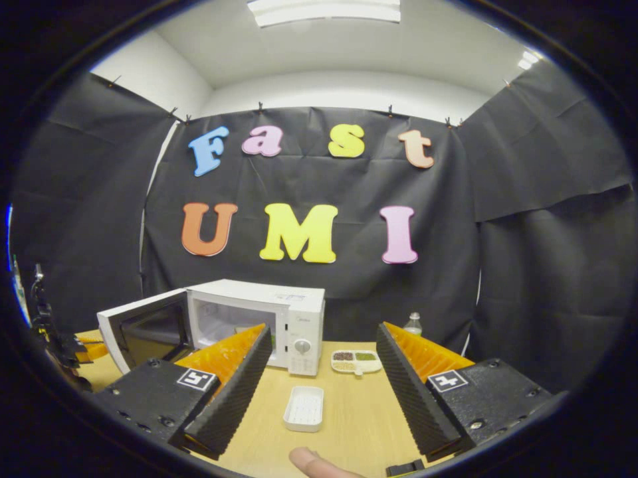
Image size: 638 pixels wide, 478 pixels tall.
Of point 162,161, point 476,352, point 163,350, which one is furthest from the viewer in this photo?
point 162,161

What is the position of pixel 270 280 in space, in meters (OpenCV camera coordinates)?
(-0.226, 0.217, 0.950)

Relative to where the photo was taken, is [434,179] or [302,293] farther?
[434,179]

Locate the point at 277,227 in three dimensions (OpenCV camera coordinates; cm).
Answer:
(-19.4, -6.2, 98.1)

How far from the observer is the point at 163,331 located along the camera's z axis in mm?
445

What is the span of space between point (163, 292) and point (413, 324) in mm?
1270

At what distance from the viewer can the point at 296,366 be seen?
0.498m

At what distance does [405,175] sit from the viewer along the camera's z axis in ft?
3.174

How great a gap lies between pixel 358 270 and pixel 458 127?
117.1 cm

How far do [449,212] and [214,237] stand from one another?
118.0 centimetres

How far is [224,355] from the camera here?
0.094 metres

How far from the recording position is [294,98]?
112.6 cm

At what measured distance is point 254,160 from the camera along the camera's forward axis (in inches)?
40.68

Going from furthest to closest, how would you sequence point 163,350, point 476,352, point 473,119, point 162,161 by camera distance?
point 162,161 > point 473,119 > point 476,352 > point 163,350

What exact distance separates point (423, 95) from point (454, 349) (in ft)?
6.391

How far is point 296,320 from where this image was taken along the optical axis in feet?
1.716

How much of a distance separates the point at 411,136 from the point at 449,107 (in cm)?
67.6

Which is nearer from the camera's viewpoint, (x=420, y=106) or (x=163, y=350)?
(x=163, y=350)

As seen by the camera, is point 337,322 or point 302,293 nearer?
point 302,293

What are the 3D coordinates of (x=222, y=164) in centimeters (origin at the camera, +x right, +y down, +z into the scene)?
(-52.6, -46.4, 102.2)

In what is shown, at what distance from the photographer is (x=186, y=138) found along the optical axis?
1.029 m

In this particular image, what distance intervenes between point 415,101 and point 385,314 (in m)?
1.593

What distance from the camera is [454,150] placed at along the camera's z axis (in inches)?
36.97
